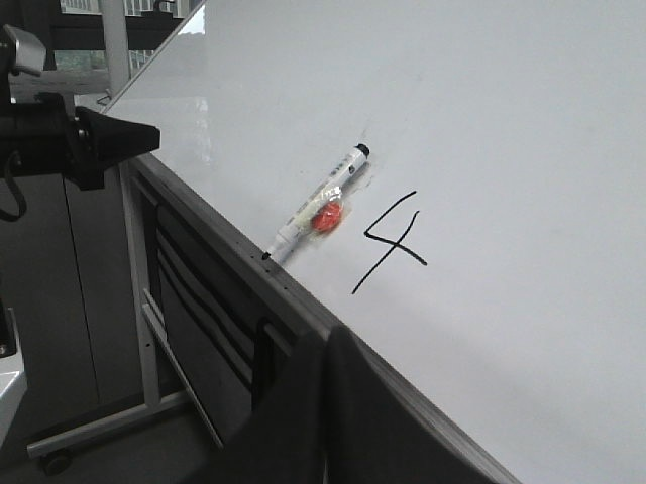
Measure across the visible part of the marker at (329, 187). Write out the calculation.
Real size ≈ 12.7 cm
Endpoints: (270, 256), (365, 146)
Size in the image = √((365 - 270)² + (256 - 146)²) = 145 px
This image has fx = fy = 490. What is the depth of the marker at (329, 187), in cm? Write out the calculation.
Depth = focal length · real size / size in the image = 490 · 12.7 / 145 = 42.9 cm
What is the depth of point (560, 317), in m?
0.276
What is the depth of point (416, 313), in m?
0.329
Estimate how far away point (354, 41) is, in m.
0.548
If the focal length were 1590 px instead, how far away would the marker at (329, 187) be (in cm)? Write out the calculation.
Depth = focal length · real size / size in the image = 1590 · 12.7 / 145 = 139.3 cm
